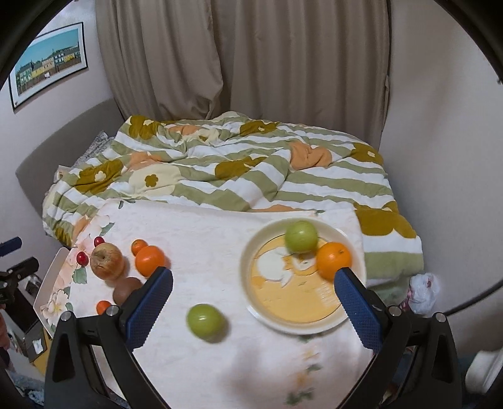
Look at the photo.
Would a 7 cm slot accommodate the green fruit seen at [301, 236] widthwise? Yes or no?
yes
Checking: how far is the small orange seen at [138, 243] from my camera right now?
Maybe 31.3 cm.
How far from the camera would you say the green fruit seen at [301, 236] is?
28.8 cm from the camera.
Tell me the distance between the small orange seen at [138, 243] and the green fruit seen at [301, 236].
~28.9 cm
